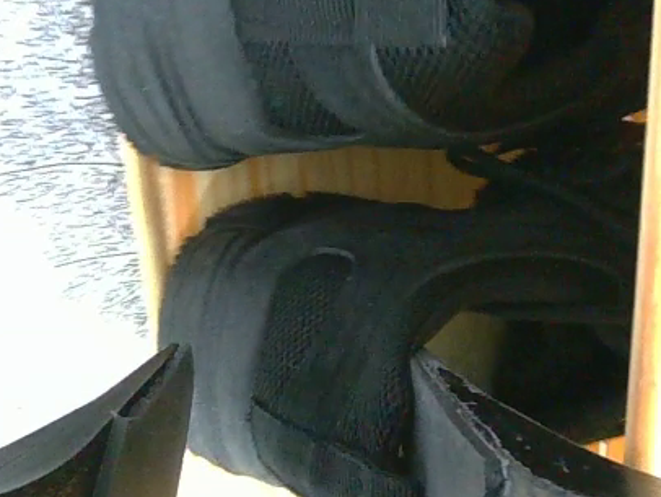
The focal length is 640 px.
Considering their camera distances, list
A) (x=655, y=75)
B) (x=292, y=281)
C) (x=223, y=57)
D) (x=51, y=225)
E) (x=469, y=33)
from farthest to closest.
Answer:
(x=51, y=225) > (x=292, y=281) > (x=223, y=57) > (x=469, y=33) > (x=655, y=75)

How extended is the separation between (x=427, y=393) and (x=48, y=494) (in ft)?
0.228

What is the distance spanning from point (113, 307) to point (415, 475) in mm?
112

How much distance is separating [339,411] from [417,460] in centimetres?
1.8

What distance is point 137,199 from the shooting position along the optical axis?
190 mm

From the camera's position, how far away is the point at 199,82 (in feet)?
0.448

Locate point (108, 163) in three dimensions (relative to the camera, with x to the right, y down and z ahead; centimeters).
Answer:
(-6.6, -2.5, 18.7)

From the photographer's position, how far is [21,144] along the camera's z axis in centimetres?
16.9

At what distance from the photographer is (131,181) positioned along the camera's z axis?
189 mm

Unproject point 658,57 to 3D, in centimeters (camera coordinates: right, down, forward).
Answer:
(3.7, -2.1, 7.4)

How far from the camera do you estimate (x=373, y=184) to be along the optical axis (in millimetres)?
241

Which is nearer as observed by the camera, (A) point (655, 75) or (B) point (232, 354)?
(A) point (655, 75)

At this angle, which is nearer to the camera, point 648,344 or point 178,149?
point 648,344

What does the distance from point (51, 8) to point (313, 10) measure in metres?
0.093

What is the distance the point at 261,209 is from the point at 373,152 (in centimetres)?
5.9

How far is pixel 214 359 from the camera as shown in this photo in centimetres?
16.3

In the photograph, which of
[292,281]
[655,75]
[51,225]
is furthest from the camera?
[51,225]

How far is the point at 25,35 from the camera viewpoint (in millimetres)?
166

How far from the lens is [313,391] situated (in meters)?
0.137

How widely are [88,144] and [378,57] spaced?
0.105m

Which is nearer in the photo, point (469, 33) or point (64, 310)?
point (469, 33)

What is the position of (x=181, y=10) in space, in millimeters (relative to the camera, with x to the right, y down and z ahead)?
(-31, -49, 131)

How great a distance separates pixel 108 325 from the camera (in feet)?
0.634
